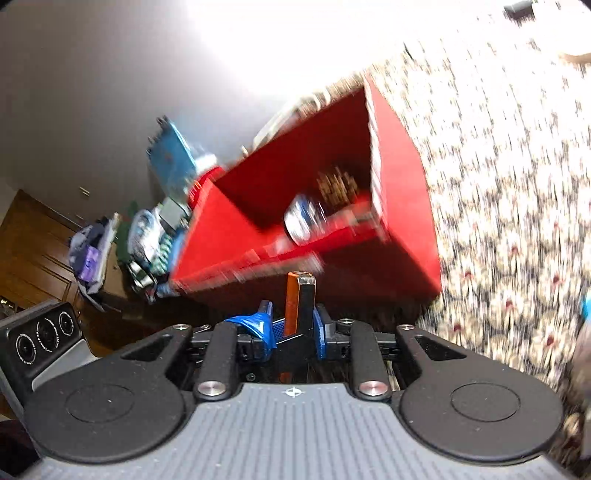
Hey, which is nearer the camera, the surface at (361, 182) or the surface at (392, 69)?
Looking at the surface at (361, 182) and the surface at (392, 69), the camera sits closer to the surface at (361, 182).
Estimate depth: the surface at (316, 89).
The camera sees the surface at (316, 89) at a depth of 616 mm.
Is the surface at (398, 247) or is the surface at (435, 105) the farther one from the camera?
In terms of distance to the camera, between the surface at (398, 247) and the surface at (435, 105) the larger belongs to the surface at (435, 105).
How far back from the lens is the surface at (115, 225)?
Looking through the camera, the surface at (115, 225) is about 1003 mm away.
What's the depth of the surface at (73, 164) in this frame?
Along the camera's viewing axis, the surface at (73, 164) is 1072 mm out.
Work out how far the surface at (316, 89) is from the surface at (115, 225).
A straight line from the surface at (316, 89) to the surface at (115, 225) would be 963 mm long.
